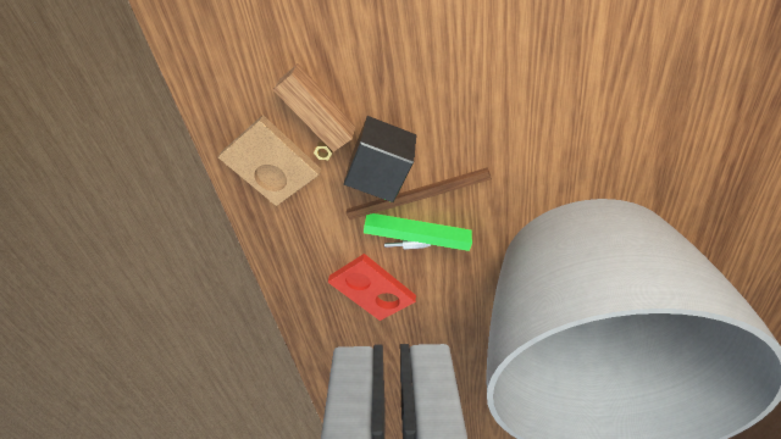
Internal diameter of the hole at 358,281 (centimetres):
2.5 cm
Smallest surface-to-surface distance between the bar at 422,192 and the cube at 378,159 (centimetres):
2.0 cm
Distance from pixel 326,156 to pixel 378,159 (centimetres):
6.2 cm
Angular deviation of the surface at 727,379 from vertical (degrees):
6°
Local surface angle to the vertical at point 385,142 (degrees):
0°
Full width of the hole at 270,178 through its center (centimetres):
2.7 cm
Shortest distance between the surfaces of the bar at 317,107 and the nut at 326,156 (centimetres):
0.8 cm
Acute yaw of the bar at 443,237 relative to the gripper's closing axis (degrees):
9°
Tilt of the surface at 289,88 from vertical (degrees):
89°
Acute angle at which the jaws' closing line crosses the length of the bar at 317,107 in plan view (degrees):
52°
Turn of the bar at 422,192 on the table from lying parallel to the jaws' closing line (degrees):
23°
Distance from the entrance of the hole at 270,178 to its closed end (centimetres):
0.6 cm
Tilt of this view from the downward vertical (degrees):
40°
